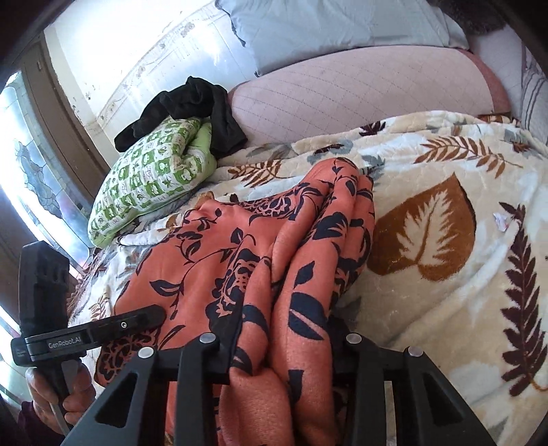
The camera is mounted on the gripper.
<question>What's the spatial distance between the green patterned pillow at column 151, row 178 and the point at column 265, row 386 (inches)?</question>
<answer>18.8</answer>
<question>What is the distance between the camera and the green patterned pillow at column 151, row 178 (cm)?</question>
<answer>39.7</answer>
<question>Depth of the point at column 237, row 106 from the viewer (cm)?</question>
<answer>41.8</answer>
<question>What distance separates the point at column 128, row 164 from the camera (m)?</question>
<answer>0.410</answer>
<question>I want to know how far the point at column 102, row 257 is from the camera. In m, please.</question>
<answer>0.520</answer>
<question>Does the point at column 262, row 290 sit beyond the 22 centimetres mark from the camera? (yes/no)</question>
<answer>no</answer>
